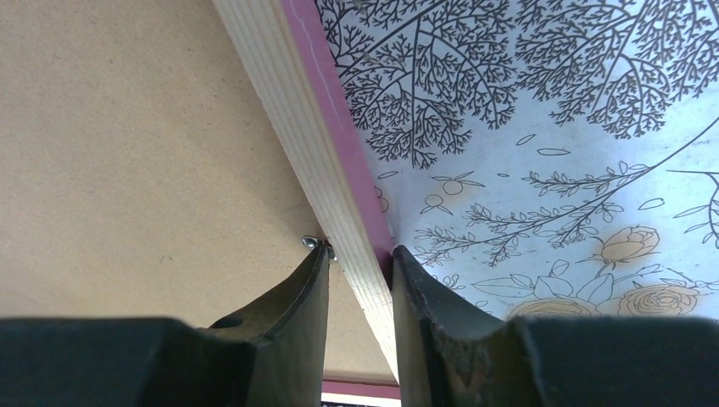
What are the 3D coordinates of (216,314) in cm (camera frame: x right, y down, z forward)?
(-8.3, 6.1, 20.8)

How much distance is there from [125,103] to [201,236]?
0.206 feet

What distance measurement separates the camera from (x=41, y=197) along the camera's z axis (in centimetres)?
16.6

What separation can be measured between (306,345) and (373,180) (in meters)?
0.064

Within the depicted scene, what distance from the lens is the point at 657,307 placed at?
0.150 metres

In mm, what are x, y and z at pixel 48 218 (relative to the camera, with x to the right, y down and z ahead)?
(-153, 5, 176)

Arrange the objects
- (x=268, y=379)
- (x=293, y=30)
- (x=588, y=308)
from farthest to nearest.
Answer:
1. (x=588, y=308)
2. (x=293, y=30)
3. (x=268, y=379)

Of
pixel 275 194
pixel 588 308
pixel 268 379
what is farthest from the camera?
pixel 588 308

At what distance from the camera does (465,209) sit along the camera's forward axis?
0.438 ft

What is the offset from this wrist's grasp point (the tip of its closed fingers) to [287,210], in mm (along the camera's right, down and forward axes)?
(-28, -17, -9)

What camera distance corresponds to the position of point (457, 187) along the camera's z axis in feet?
0.417

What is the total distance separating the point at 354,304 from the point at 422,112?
10.3 centimetres

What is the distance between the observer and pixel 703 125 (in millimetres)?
98

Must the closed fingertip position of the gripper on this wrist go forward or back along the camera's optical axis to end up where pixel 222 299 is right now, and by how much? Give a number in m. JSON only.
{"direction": "forward", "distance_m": 0.046}

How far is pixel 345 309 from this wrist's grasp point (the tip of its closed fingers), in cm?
4.6

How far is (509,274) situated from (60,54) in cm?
17.9

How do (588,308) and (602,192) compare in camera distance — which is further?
(588,308)

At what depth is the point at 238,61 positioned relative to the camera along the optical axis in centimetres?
10.3

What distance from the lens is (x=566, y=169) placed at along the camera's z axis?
11.4 cm

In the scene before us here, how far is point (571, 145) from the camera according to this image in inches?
4.28

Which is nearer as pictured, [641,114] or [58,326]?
[58,326]

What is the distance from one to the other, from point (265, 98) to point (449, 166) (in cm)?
6.2

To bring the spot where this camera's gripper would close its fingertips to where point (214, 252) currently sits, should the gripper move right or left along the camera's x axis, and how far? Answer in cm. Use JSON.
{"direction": "left", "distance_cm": 6.7}

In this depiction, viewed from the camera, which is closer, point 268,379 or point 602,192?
point 268,379

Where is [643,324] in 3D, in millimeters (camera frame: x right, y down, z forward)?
(26, 11, 33)

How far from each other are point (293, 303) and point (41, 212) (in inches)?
6.50

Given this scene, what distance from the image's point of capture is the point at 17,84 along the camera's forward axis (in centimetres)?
12.7
